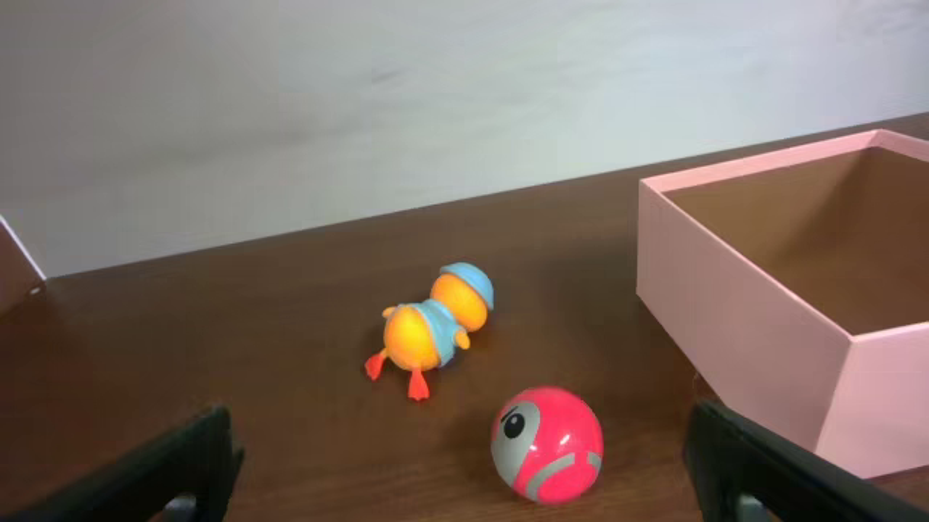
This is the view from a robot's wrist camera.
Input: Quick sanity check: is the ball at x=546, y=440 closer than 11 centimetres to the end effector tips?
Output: No
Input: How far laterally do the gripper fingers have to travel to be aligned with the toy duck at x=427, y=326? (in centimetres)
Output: About 2.8 centimetres left.
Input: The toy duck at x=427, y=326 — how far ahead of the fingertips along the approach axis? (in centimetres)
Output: Around 21.0 centimetres to go.
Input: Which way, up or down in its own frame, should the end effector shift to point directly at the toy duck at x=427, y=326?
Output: Go down.
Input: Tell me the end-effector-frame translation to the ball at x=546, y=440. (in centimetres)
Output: Move 3.9 centimetres right, 10.3 centimetres down and 9.4 centimetres forward.
